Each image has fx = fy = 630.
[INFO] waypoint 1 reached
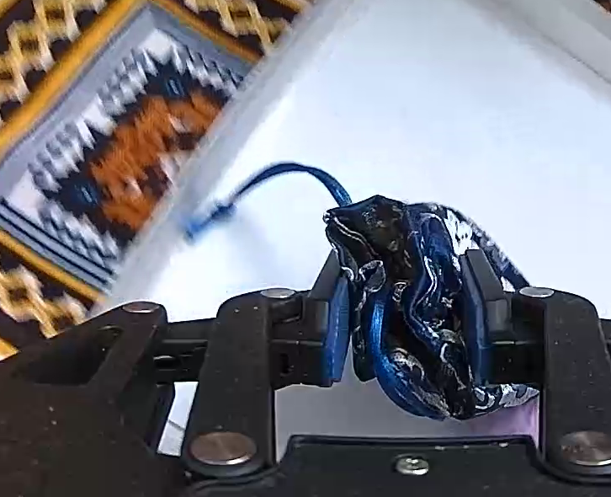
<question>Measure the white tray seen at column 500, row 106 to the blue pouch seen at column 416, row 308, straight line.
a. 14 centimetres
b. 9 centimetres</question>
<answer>a.</answer>
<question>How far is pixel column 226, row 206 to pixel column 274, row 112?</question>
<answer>4 centimetres.</answer>
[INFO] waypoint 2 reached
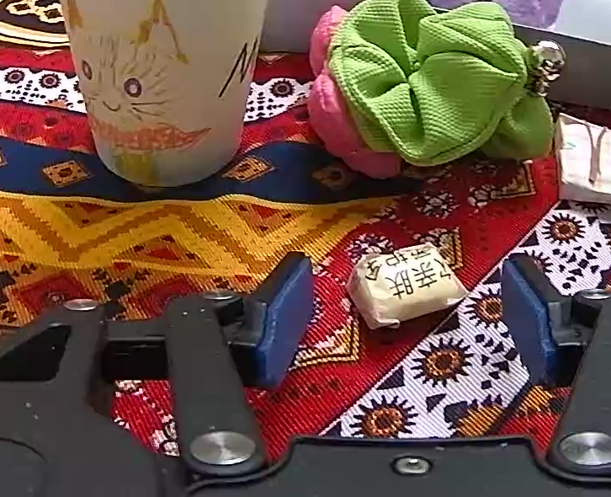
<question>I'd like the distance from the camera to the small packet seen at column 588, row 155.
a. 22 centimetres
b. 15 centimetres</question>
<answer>a.</answer>
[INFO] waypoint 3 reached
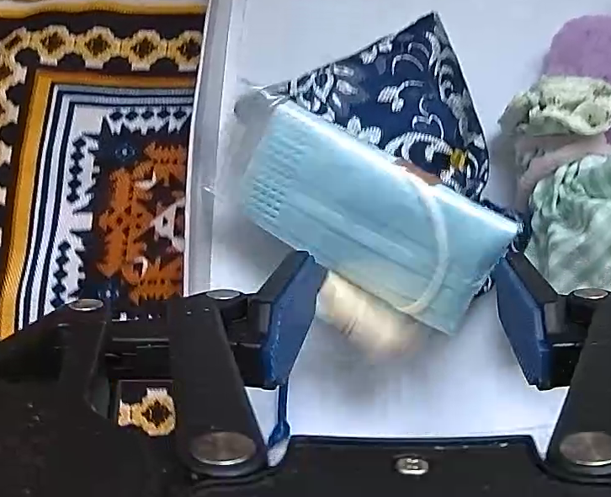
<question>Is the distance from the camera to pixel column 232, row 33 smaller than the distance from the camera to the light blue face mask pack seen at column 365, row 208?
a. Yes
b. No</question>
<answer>b.</answer>
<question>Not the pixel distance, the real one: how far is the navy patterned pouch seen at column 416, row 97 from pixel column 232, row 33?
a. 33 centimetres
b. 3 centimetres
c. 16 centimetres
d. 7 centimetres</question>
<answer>d.</answer>
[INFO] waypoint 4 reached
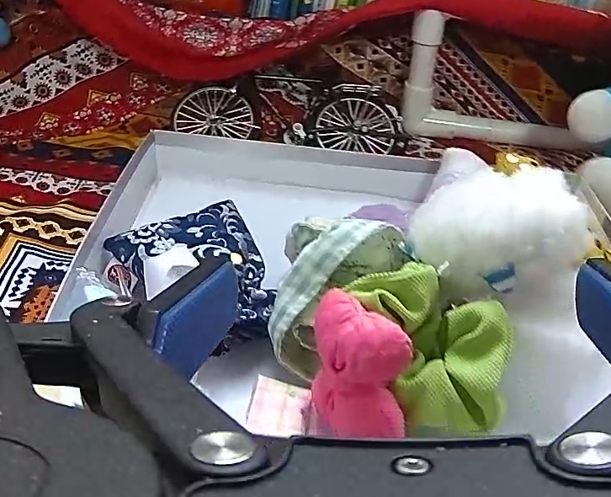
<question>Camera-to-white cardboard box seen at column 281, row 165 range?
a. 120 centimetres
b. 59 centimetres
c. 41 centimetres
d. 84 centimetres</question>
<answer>c.</answer>
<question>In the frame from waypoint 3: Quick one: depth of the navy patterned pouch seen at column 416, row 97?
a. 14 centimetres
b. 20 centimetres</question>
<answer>b.</answer>
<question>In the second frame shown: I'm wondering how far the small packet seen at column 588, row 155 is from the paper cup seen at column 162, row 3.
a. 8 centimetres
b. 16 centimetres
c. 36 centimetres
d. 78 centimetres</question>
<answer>b.</answer>
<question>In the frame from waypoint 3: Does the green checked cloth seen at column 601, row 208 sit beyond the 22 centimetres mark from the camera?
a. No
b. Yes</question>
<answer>a.</answer>
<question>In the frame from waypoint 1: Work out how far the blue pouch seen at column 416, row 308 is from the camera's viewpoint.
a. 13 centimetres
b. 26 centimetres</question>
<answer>a.</answer>
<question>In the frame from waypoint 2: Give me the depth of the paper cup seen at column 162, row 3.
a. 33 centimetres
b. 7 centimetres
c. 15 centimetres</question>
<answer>c.</answer>
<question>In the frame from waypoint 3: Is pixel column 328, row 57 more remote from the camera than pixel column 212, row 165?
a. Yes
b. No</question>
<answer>a.</answer>
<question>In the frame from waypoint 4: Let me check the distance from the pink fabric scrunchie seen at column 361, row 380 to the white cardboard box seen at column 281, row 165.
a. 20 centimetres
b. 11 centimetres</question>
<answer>a.</answer>
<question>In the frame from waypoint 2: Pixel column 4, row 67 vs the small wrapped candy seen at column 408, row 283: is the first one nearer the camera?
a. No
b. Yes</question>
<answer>a.</answer>
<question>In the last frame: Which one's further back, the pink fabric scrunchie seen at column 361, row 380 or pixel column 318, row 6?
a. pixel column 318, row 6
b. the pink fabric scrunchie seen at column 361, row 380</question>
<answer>a.</answer>
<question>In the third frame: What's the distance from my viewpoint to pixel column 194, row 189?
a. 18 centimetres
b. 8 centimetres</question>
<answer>a.</answer>
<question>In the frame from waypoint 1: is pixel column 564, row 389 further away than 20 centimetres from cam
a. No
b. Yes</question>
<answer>a.</answer>
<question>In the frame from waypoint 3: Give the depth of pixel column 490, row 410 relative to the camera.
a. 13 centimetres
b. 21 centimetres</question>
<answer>b.</answer>
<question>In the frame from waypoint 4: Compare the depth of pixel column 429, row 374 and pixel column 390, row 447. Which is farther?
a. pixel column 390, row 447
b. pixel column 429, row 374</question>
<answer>b.</answer>
